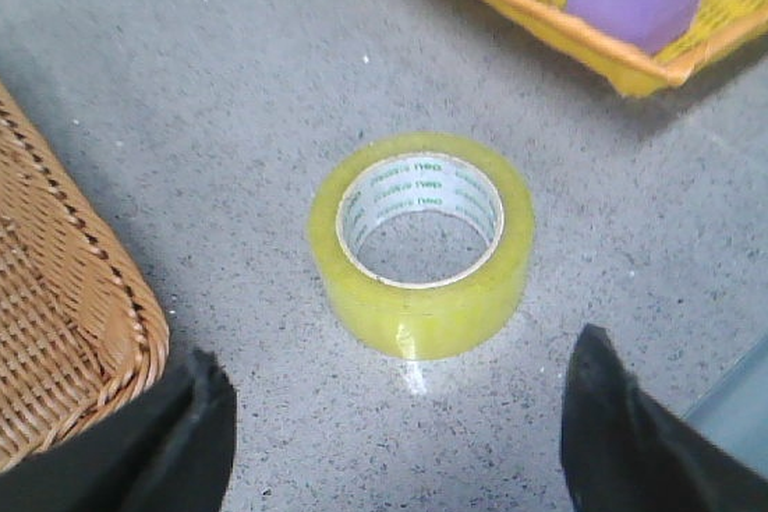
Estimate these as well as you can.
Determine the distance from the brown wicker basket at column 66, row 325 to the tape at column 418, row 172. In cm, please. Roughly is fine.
Approximately 20 cm

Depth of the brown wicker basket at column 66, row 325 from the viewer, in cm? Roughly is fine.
Approximately 35 cm

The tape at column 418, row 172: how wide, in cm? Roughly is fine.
Approximately 10 cm

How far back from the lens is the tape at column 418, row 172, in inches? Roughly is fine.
Approximately 14 in

